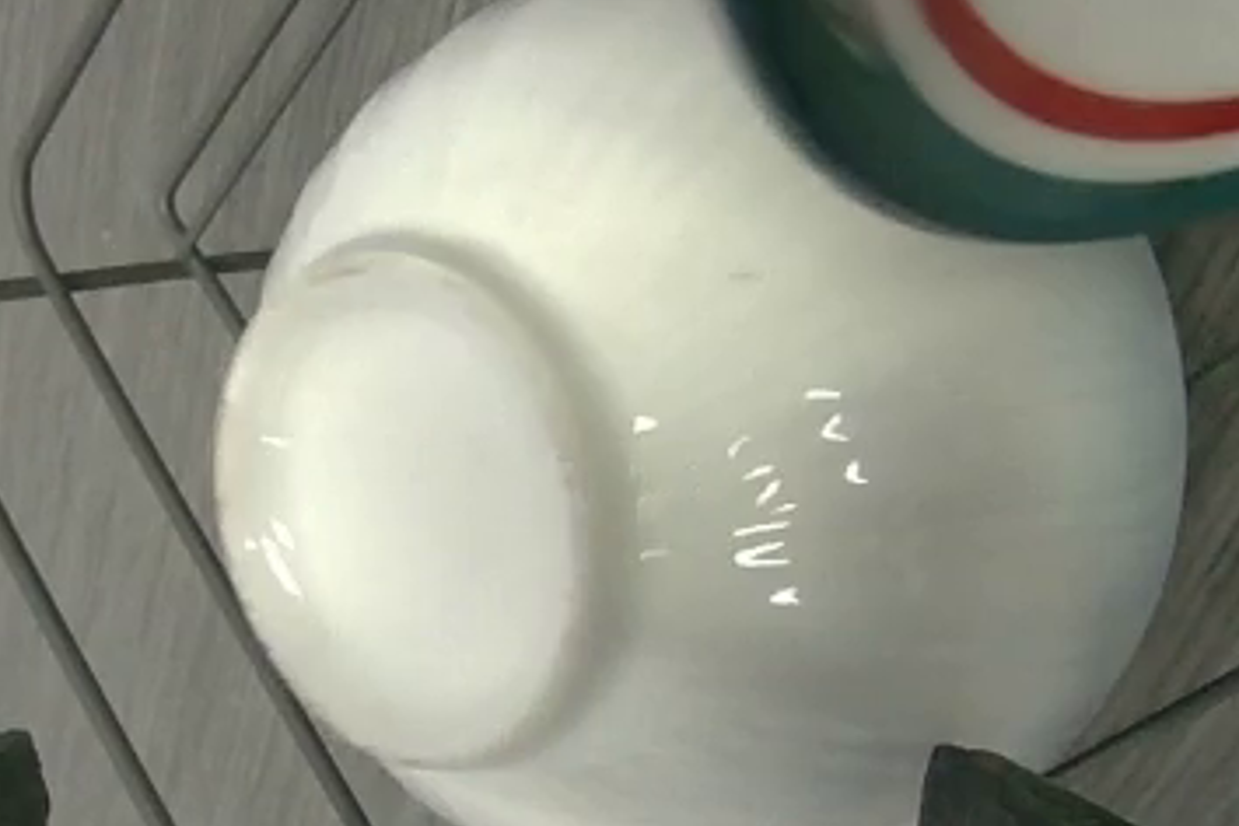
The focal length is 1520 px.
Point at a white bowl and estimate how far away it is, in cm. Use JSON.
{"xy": [705, 456], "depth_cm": 13.7}
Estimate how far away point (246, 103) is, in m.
0.28
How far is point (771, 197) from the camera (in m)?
0.14
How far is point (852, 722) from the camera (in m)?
0.14
